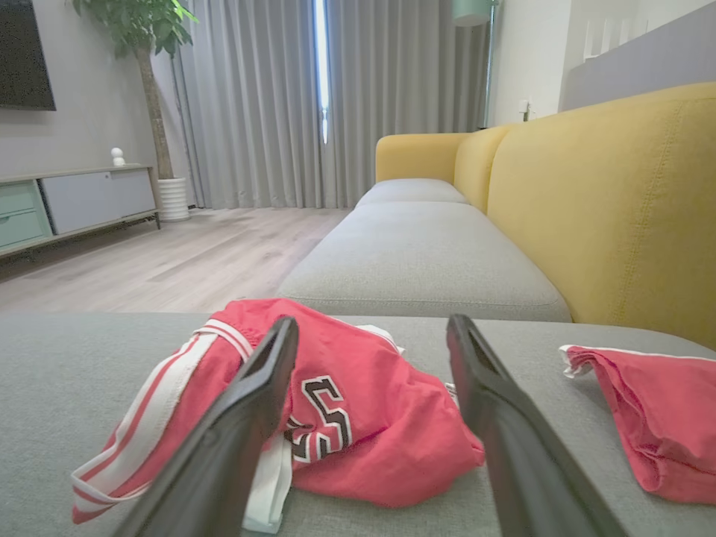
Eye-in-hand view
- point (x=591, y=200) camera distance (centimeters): 63
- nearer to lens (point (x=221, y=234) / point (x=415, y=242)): point (x=415, y=242)
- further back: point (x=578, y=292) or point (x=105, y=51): point (x=105, y=51)
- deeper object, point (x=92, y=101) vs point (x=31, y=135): point (x=92, y=101)
